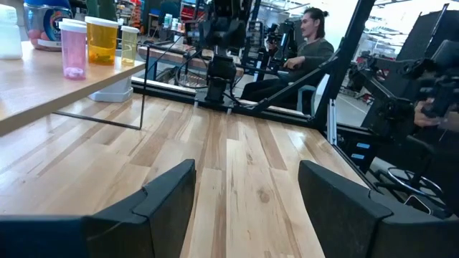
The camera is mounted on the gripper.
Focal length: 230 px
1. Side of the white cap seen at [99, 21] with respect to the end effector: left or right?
left
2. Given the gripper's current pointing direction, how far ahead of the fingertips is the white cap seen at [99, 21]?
277 millimetres from the fingertips.
